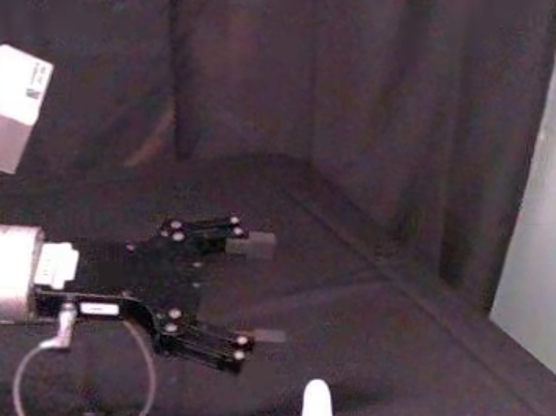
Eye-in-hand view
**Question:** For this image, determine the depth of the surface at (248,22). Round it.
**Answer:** Depth: 79 centimetres.

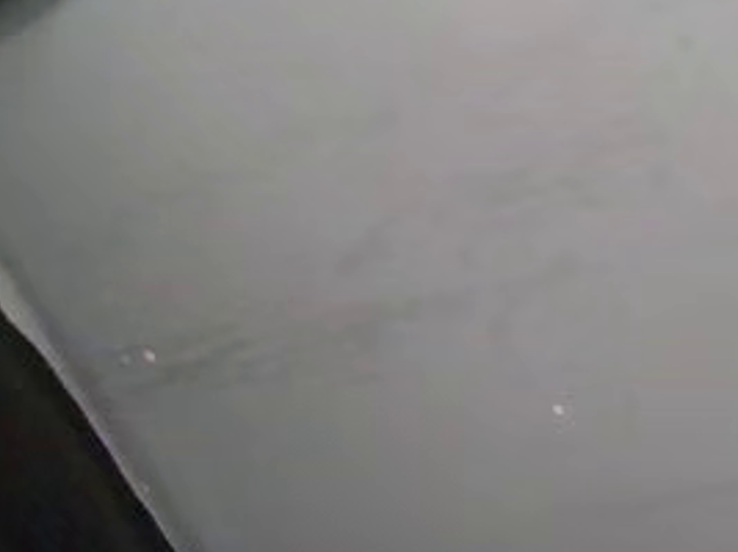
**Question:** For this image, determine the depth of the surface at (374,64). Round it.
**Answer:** Depth: 74 centimetres.

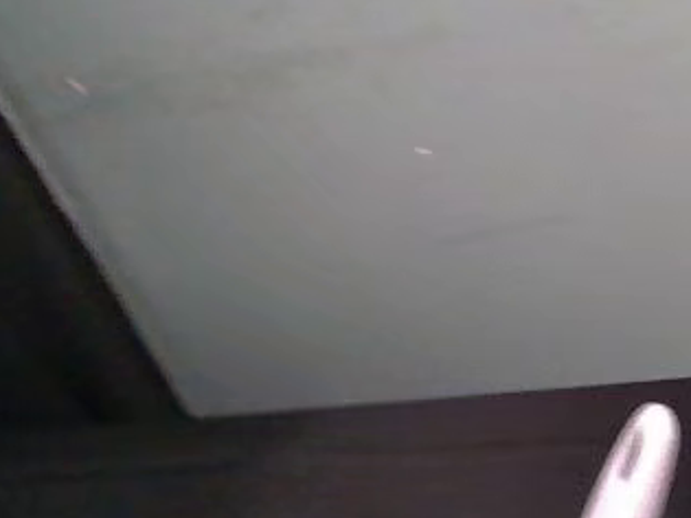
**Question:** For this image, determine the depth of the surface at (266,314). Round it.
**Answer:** Depth: 95 centimetres.

